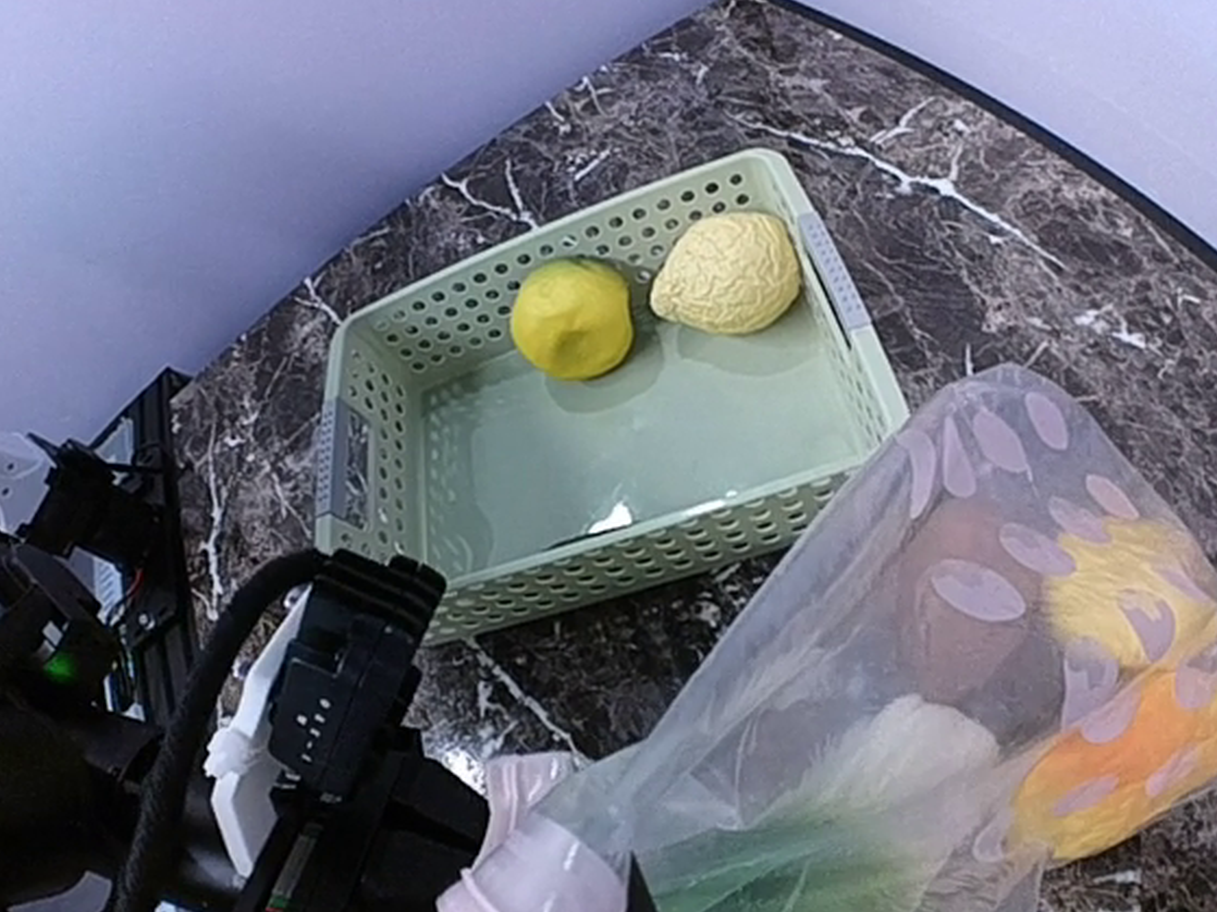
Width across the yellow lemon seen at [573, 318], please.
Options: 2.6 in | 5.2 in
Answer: 2.6 in
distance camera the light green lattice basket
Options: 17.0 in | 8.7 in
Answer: 17.0 in
